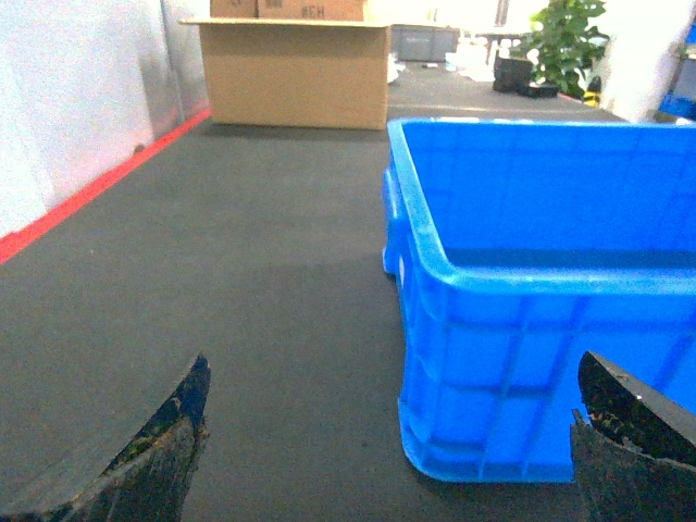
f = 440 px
> If you measured straight from the dark mat at (251, 273) to pixel (670, 258) with a ruler, what would you get?
Somewhere around 20.3 in.
> How far is the dark mat at (251, 273) from where the picture was taken?
About 20.7 in from the camera.
> Depth estimate for pixel (253, 492), please.
I'd estimate 11.5 in.
